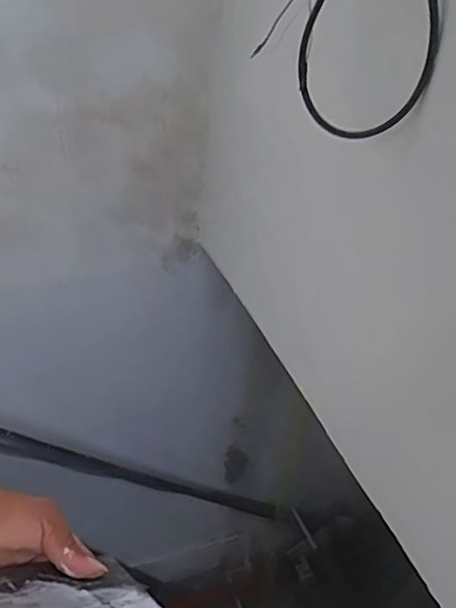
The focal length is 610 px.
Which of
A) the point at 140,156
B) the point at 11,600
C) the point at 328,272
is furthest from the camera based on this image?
the point at 140,156

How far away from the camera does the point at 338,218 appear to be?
0.928 meters

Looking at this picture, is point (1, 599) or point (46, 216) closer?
point (1, 599)

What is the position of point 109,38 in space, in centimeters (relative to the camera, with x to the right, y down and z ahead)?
(-25.3, -56.2, 130.6)

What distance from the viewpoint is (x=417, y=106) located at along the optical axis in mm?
735

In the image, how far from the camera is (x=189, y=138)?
4.950 feet

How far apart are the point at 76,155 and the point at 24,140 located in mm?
124

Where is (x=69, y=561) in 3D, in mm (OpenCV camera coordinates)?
(-114, 186, 425)

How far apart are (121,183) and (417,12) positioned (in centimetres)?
97.6

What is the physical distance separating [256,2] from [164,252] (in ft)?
2.902

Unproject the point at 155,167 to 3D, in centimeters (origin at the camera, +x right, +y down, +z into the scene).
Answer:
(-18.7, -34.6, 155.5)

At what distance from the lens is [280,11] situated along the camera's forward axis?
89.5cm

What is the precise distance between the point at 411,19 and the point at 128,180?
95.8 centimetres

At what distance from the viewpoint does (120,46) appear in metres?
1.308

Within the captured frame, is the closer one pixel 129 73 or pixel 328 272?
pixel 328 272

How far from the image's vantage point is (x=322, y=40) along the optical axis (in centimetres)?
82.6

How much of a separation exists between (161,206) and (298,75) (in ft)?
2.831

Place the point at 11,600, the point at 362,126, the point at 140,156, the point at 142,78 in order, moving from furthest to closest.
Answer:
the point at 140,156
the point at 142,78
the point at 362,126
the point at 11,600

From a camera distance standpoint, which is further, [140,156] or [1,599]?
[140,156]

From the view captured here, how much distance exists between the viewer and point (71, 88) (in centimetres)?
135.6

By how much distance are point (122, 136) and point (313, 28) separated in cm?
72.2

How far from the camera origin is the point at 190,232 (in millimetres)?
1735

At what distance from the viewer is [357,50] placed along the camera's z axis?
2.591 feet
